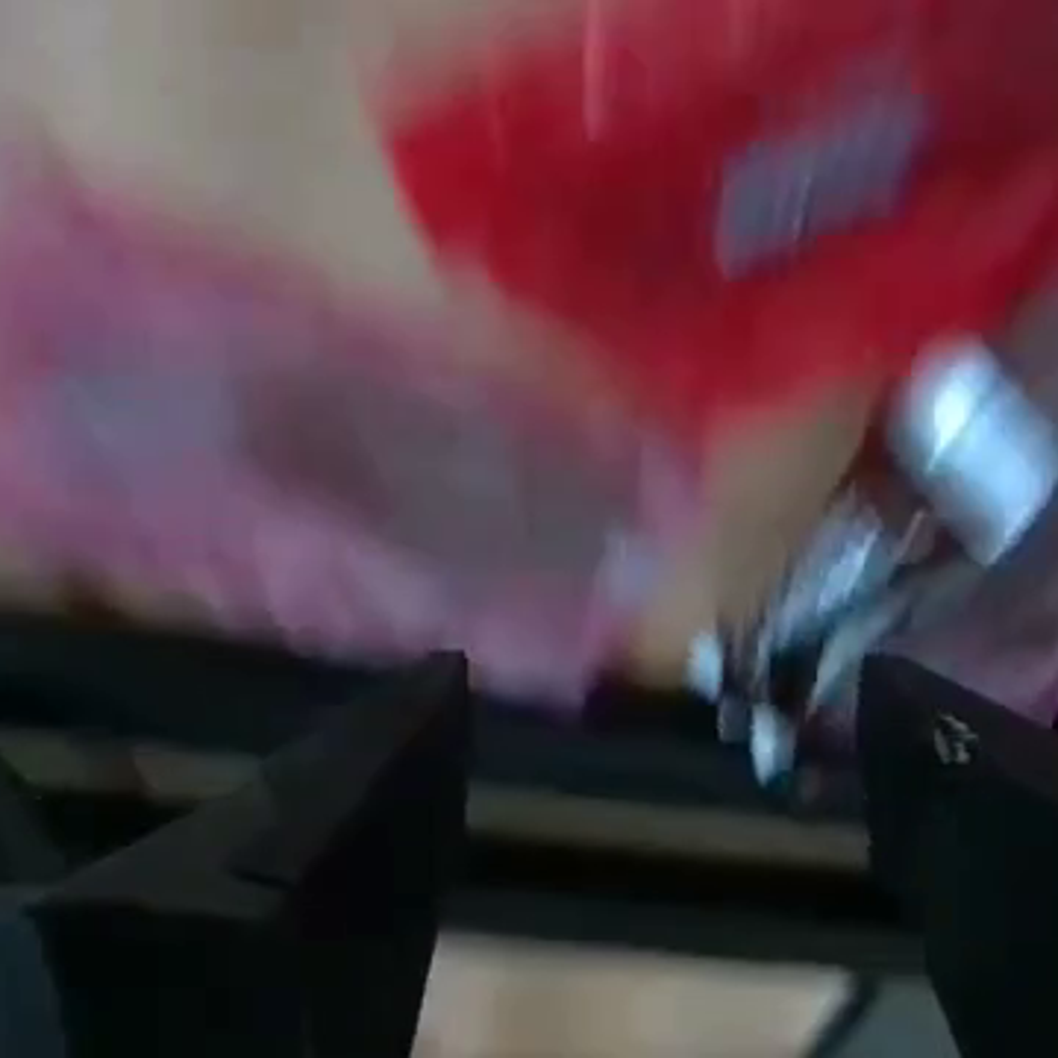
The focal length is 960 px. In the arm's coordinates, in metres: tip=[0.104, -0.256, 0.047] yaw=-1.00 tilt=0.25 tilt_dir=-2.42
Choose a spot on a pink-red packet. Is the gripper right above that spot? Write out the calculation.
Pink-red packet: pixel (245, 454)
Going straight down, the gripper lands at: (634, 445)
Offset right in the image ≈ -0.066 m
Offset up in the image ≈ -0.001 m
Image right, in the arm's axes = (cos(yaw), sin(yaw)) = (cos(-1.00), sin(-1.00)) = (0.540, -0.841)
Image up, in the arm's axes = (-sin(yaw), cos(yaw)) = (0.841, 0.540)
Move = offset right * image right + offset up * image up = -0.066 * (0.540, -0.841) + (-0.001) * (0.841, 0.540) = (-0.036, 0.055) m
New position = tip + move = (0.104, -0.256) + (-0.036, 0.055) = (0.068, -0.201) m
Length of the move = sqrt((-0.036)^2 + 0.055^2) = 0.066 m
Lined up (within 0.02 m)? 0.066 >= 0.02, so no
